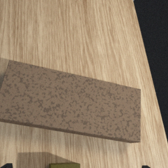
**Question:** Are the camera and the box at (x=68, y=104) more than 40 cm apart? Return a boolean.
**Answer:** False

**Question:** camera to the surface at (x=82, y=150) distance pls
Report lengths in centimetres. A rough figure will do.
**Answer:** 28

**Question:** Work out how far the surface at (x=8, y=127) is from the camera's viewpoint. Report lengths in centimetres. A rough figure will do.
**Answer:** 27

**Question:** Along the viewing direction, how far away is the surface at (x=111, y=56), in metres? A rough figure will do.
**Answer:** 0.36

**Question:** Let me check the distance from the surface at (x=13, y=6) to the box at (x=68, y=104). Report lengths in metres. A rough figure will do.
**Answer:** 0.22

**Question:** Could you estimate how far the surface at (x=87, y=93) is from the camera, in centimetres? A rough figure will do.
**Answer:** 28

